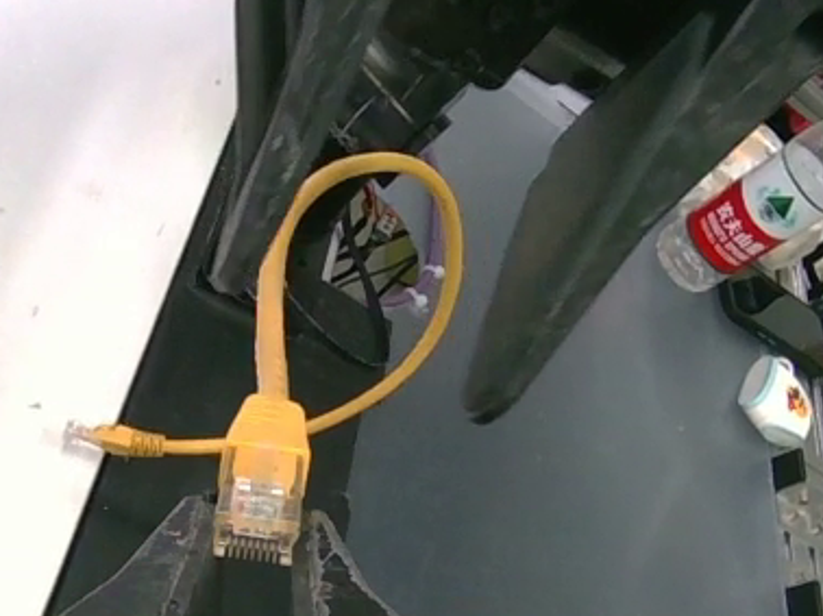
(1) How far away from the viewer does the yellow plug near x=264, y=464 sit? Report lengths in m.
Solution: Looks like 0.138 metres.
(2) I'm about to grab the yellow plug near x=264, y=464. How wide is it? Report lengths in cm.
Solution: I'd put it at 1.2 centimetres.
